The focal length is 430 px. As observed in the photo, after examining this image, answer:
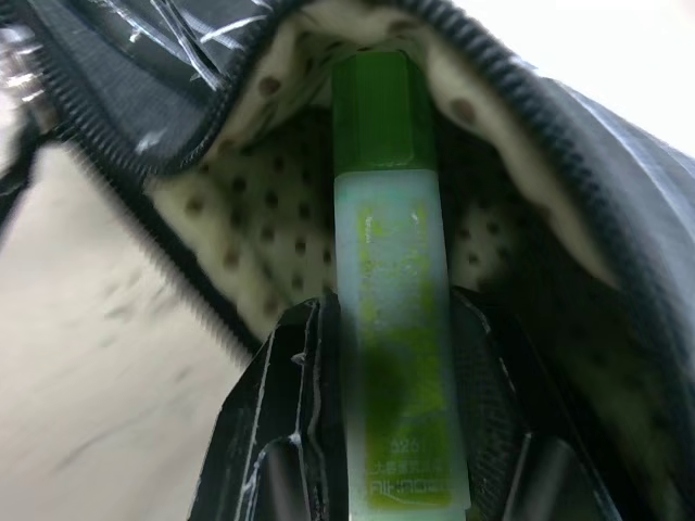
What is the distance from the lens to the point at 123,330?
14.7 cm

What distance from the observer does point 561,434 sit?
2.20 inches

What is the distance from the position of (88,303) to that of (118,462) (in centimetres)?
5.5

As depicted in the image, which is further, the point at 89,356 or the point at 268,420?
the point at 89,356

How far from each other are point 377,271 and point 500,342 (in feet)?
0.091

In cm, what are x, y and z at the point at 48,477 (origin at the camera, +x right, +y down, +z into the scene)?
(-9.6, 7.1, 13.9)

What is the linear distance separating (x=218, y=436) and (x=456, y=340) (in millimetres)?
47

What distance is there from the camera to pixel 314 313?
8.3cm

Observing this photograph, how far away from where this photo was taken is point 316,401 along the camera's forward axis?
6.3 cm

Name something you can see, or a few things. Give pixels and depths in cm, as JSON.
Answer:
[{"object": "highlighter", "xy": [389, 270], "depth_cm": 8.6}]

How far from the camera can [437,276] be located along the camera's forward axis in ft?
0.284

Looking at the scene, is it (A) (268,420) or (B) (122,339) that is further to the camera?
(B) (122,339)

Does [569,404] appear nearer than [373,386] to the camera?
Yes

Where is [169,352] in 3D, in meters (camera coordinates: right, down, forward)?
(-0.059, 0.031, 0.146)

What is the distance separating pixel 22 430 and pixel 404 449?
13.4 cm

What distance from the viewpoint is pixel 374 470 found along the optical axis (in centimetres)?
8.1

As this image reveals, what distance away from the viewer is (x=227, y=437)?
0.197ft

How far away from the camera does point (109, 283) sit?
0.147 m
